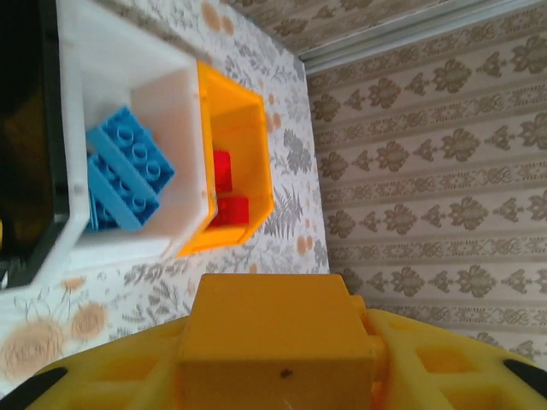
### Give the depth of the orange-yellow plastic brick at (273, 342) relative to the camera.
about 2.7 inches

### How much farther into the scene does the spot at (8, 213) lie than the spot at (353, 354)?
about 5.6 inches

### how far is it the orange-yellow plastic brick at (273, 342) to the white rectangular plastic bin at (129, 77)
about 11.9 inches

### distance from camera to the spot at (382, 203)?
about 29.5 inches

